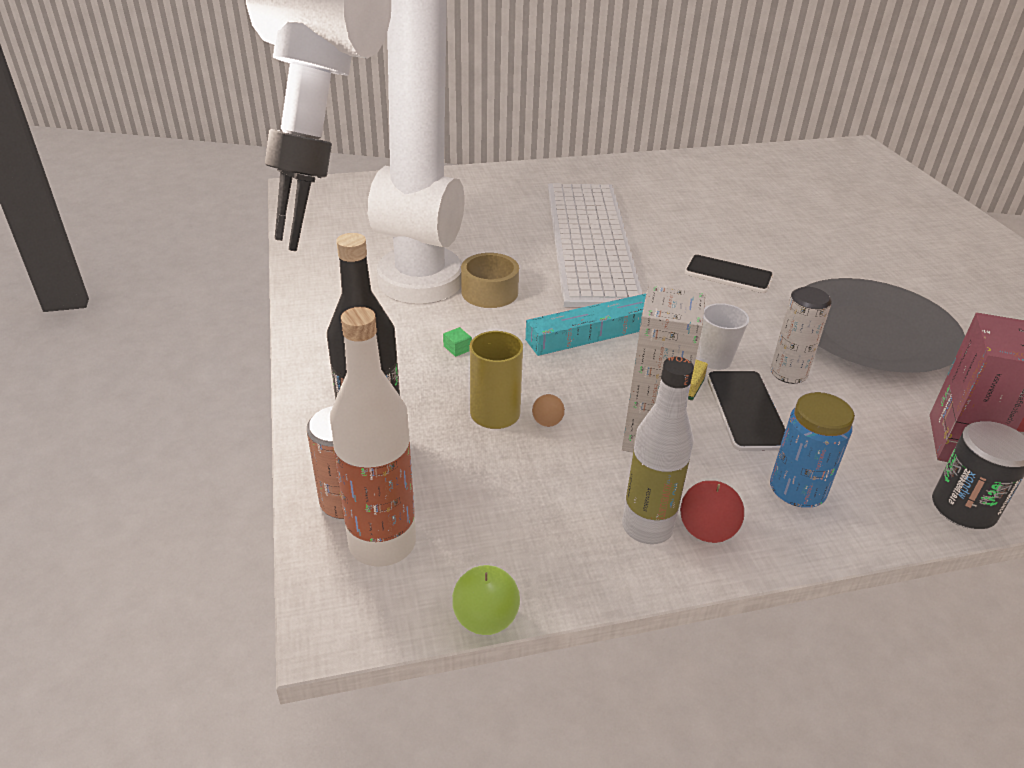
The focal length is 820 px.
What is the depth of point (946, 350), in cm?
121.0
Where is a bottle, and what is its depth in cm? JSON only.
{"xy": [660, 458], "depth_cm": 84.1}
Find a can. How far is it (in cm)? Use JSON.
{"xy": [800, 334], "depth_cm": 110.6}
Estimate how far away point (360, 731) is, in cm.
167.8
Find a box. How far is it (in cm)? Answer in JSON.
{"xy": [981, 382], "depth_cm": 96.2}
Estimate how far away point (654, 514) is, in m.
0.892
